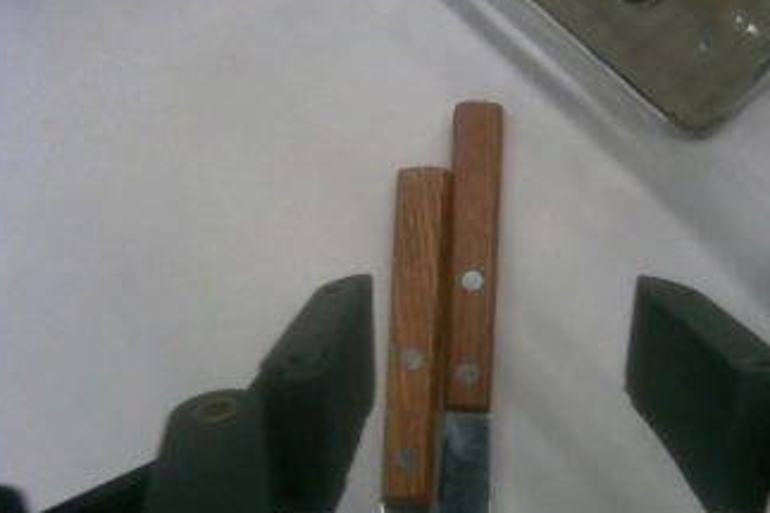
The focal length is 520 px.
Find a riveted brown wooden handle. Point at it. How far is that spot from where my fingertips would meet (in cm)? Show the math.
Where the fingertips would meet: pixel (495, 307), depth ≈ 11.2 cm
Riveted brown wooden handle: pixel (418, 318), depth ≈ 14.6 cm
Forward = object depth − fingertip depth = 14.6 − 11.2 = 3.4 cm
Right of the fingertips ≈ -1.9 cm
Down from the fingertips ≈ 0.5 cm
Straight-line distance = √(forward² + right² + down²) = √(3.4² + (-1.9)² + 0.5²) = 3.9 cm
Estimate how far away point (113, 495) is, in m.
0.06
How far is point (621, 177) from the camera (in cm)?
16.8
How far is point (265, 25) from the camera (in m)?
0.19
